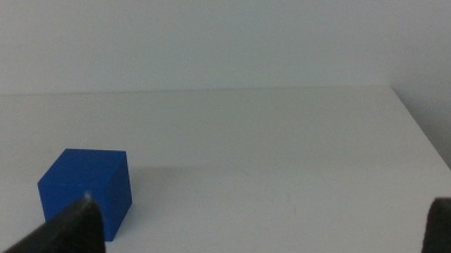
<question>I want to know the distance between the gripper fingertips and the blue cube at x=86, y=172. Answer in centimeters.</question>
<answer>About 30.0 cm straight-line.</answer>
